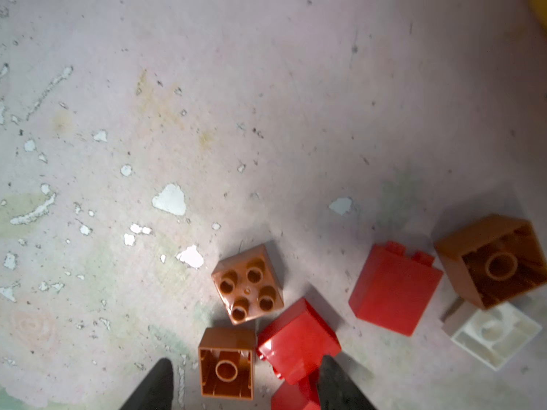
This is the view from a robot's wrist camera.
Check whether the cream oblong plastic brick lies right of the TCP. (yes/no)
Yes.
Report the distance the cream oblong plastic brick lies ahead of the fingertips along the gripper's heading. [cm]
3.4
